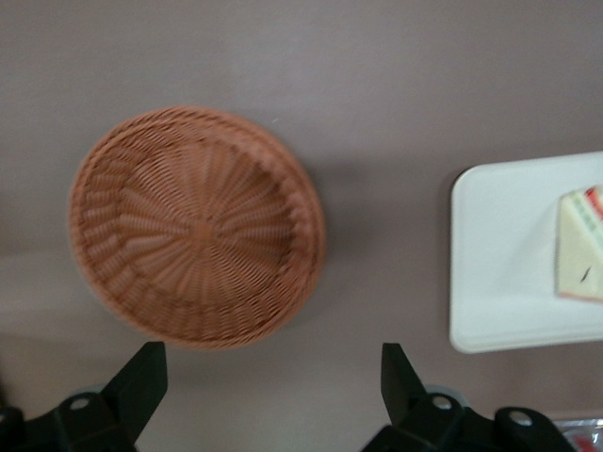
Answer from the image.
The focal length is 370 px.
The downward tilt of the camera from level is 73 deg.
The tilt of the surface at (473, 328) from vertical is 89 deg.
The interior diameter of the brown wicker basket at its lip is 27.4 cm.
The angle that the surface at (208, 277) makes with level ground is 2 deg.
